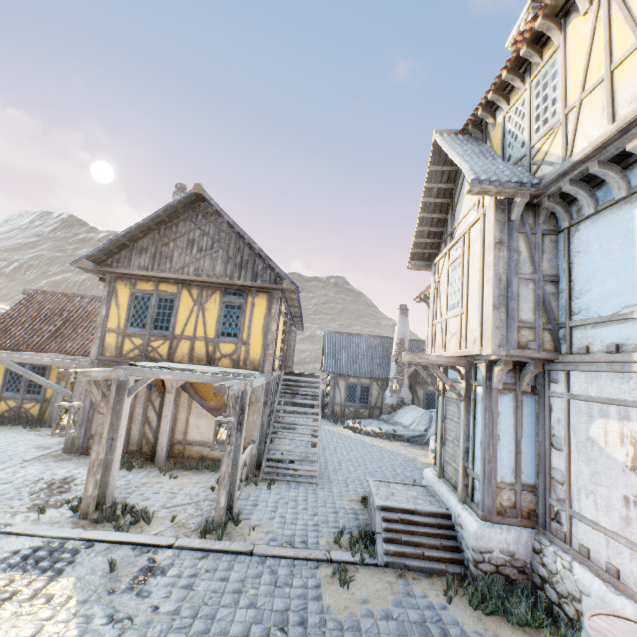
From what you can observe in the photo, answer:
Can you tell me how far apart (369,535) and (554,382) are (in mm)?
4691

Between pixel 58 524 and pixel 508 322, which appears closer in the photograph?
pixel 508 322

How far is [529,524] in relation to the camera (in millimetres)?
5734

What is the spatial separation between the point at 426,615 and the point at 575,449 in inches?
136

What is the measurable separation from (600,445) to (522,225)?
387 cm

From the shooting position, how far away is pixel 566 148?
202 inches

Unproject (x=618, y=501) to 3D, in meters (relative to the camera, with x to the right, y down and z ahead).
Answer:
(4.10, 2.50, 4.35)

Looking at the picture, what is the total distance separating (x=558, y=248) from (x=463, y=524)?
5.48 meters

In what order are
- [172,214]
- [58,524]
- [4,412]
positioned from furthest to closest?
[4,412], [172,214], [58,524]

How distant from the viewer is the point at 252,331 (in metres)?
10.7

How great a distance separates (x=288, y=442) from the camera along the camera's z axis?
14.1 m

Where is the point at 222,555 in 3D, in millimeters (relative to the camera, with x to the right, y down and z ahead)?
(-1714, 4236, 5684)

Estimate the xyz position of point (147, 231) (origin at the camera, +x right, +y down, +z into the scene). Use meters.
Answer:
(-5.74, -2.93, 10.71)

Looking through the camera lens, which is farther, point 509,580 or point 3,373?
point 3,373

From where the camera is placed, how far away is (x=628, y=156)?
182 inches

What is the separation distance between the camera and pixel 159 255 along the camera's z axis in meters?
10.7

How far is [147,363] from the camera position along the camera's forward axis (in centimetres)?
844

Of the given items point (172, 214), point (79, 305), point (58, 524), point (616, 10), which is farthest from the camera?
point (79, 305)

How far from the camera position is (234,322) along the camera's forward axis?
1075cm

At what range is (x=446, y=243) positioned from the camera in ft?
31.2

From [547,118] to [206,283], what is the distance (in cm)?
974

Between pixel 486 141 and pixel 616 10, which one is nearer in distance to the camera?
pixel 616 10

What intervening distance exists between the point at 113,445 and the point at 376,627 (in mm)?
6203
